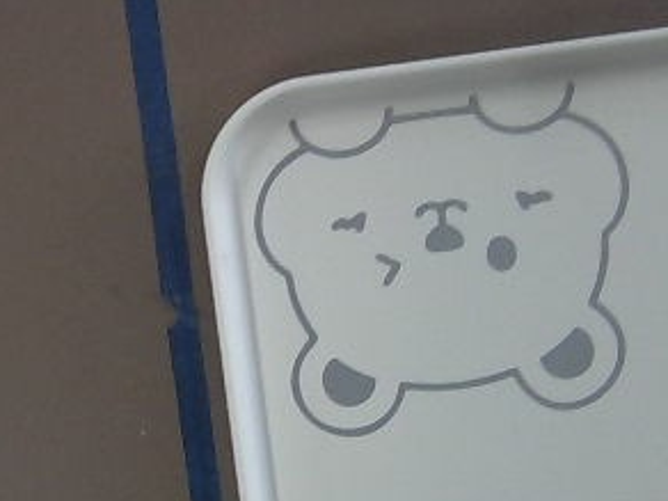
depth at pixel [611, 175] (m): 0.336
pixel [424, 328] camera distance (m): 0.335
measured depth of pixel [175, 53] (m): 0.326
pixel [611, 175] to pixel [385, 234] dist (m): 0.071
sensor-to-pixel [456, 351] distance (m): 0.337
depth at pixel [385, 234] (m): 0.332
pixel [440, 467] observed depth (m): 0.338
